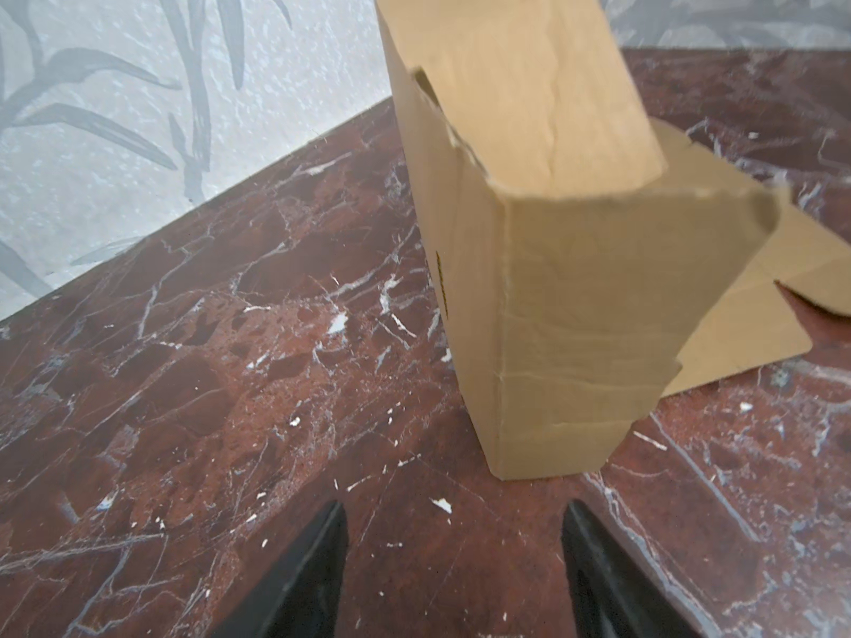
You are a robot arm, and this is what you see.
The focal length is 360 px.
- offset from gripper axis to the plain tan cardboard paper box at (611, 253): Right 33 millimetres, then up 66 millimetres
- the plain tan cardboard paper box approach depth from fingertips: 9 millimetres
